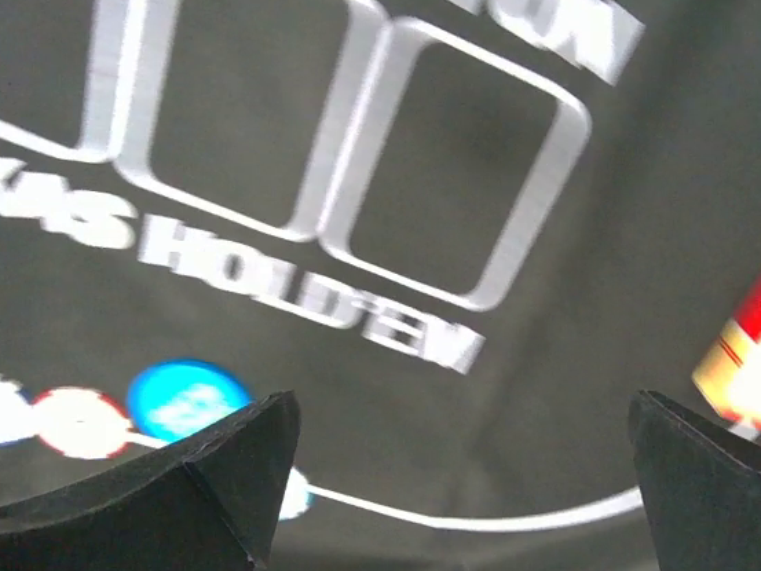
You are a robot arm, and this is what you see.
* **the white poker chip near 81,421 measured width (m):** 0.043
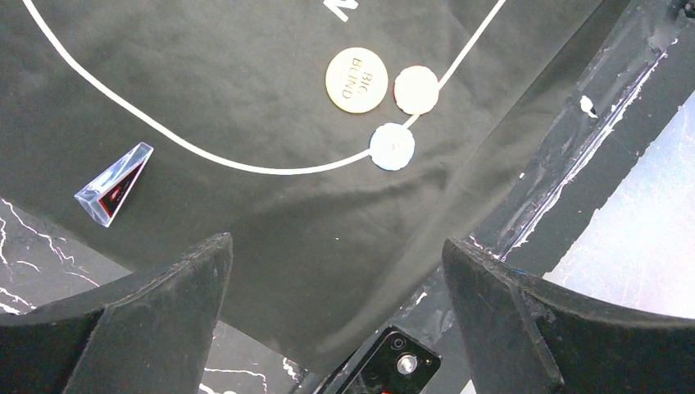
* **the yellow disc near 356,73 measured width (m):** 0.051
